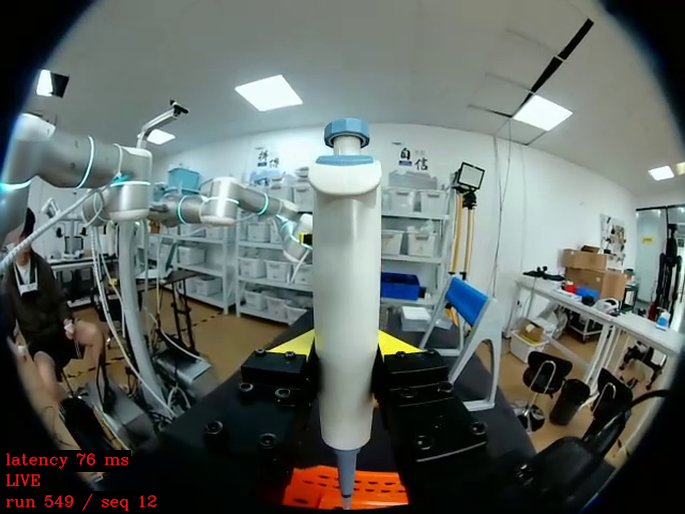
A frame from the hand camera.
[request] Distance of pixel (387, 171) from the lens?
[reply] The camera is 2.64 m from pixel (387, 171).
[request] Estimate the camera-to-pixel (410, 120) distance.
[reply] Looks like 2.46 m.
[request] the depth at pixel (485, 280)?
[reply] Roughly 2.47 m.
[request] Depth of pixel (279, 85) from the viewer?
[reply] Pixel (279, 85) sits about 1.78 m away.
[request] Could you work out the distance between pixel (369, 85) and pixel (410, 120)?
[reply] About 0.85 m apart.
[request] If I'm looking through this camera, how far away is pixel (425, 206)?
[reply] It's roughly 2.08 m from the lens.
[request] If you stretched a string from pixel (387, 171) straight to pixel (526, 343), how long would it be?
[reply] Estimated: 2.52 m.
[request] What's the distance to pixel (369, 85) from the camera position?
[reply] Around 1.83 m.
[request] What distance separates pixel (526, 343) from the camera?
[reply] 1.57 m or so.
